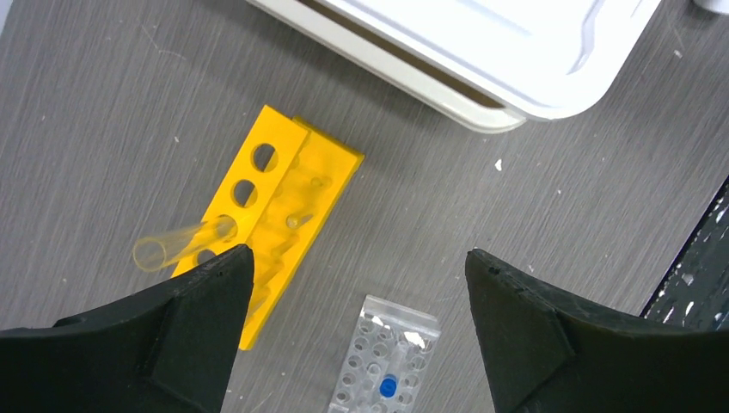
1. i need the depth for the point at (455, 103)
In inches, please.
That's 8.4 inches.
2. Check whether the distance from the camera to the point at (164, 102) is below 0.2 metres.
Nope
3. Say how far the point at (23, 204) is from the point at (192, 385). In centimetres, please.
Around 44.2 centimetres.
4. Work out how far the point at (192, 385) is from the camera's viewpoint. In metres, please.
It's about 0.097 metres away.
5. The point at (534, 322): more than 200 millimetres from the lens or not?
Nope
